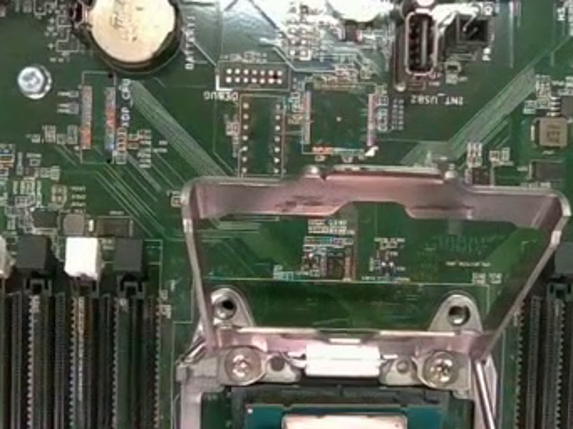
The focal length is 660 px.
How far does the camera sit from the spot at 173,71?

160 mm

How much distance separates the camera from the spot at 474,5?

160 mm

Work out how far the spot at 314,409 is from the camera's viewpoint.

149 mm

